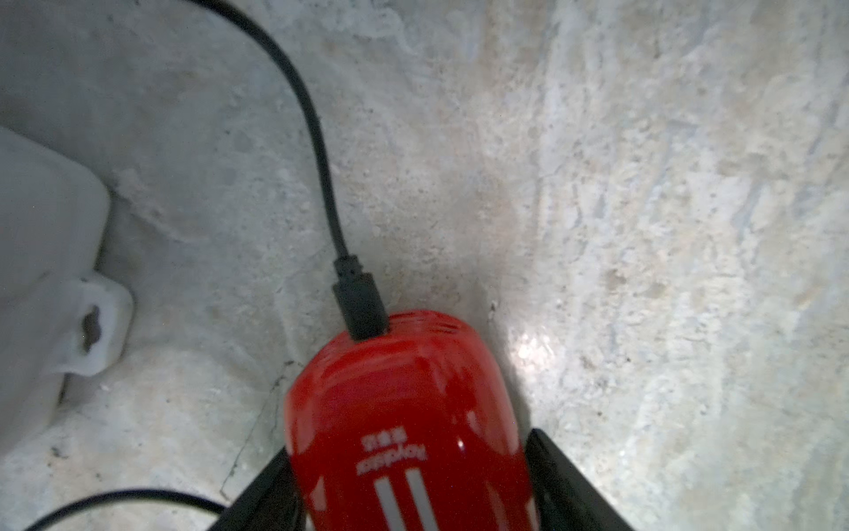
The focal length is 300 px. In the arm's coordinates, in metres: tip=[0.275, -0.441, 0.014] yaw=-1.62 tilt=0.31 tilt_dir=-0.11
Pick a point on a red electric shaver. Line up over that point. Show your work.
Red electric shaver: pixel (403, 414)
Going straight down, the gripper lands at: (418, 430)
Gap right in the image ≈ -0.003 m
Gap up in the image ≈ 0.027 m
Image right, in the arm's axes = (cos(yaw), sin(yaw)) = (cos(-1.62), sin(-1.62)) = (-0.049, -0.999)
Image up, in the arm's axes = (-sin(yaw), cos(yaw)) = (0.999, -0.049)
Move = gap right × image right + gap up × image up = -0.003 × (-0.049, -0.999) + 0.027 × (0.999, -0.049) = (0.027, 0.002) m
Target = tip + move = (0.275, -0.441) + (0.027, 0.002) = (0.302, -0.439) m
Length of the move = √(0.027² + 0.002²) = 0.027 m
Lined up before the move (within 0.02 m)? 0.027 ≥ 0.02, so no
